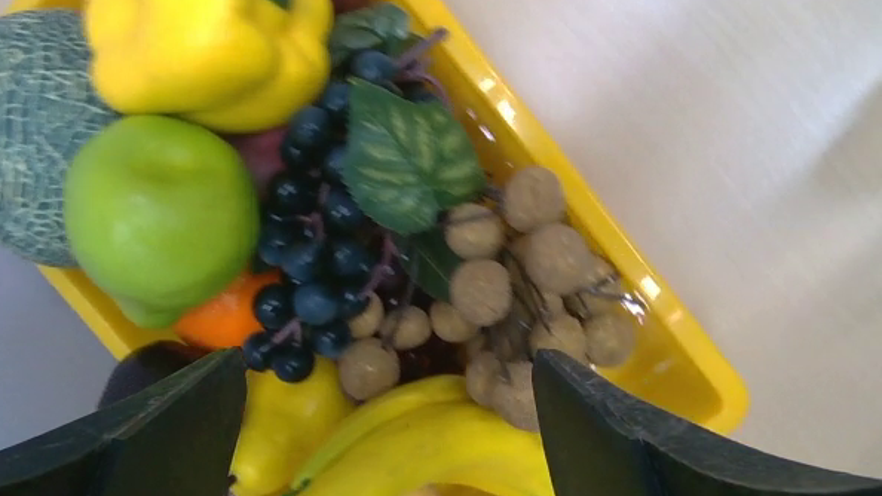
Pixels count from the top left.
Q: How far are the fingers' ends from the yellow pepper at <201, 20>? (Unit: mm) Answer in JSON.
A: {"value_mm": 129}
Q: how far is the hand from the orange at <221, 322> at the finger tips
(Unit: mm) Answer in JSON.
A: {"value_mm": 148}
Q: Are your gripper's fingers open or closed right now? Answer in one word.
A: Open
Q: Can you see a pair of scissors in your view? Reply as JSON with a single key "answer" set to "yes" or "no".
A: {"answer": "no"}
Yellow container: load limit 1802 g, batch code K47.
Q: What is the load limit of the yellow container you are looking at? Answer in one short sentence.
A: The yellow container's load limit is 1802 g.
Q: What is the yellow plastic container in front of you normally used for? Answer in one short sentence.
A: It is normally used for holding and carrying items.
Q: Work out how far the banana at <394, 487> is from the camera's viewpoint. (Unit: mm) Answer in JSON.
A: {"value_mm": 221}
